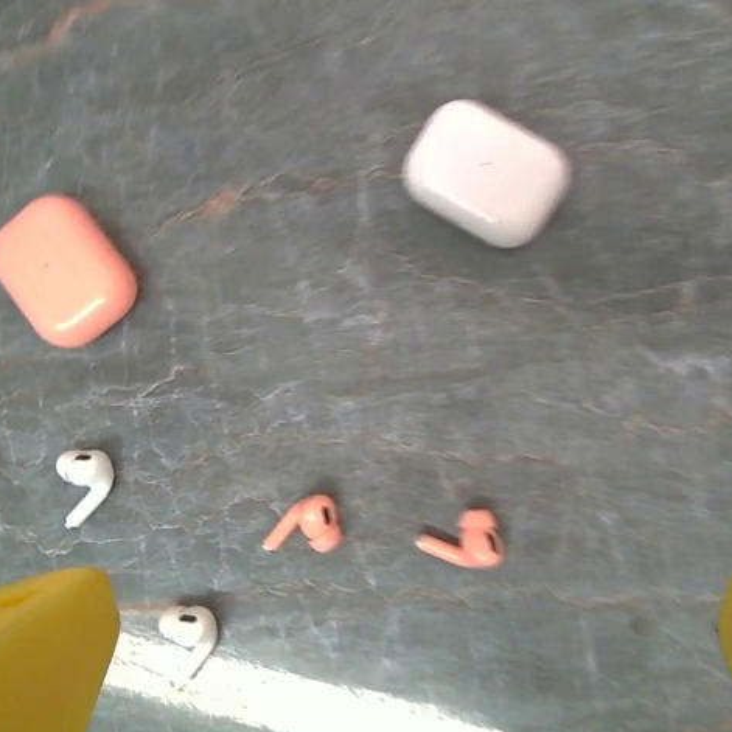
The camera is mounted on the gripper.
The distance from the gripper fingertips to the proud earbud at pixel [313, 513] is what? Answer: 14.3 cm
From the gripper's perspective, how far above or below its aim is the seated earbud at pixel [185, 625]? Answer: down by 11.8 cm
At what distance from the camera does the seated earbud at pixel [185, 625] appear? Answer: 23.2 cm
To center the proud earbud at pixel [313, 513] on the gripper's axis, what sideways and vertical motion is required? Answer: left by 3.9 cm, then down by 7.8 cm
